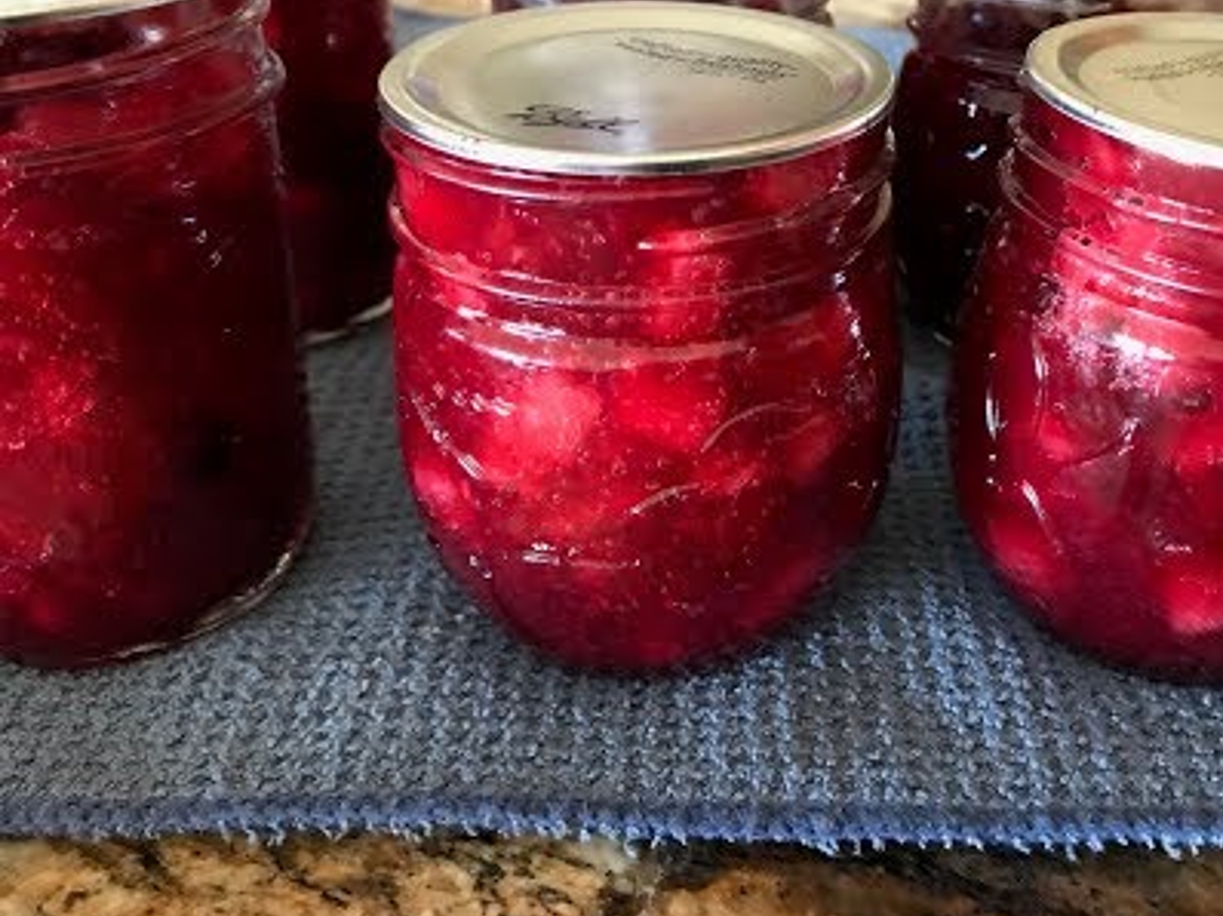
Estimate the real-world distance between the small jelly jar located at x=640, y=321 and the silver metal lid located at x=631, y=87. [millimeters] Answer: 38 millimeters
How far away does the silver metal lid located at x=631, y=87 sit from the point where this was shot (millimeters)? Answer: 337 millimeters
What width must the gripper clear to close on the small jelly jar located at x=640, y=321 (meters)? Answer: 0.067 meters
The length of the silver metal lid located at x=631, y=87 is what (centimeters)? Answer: 7.1 centimeters
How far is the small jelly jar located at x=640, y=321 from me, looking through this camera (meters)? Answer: 0.318 meters
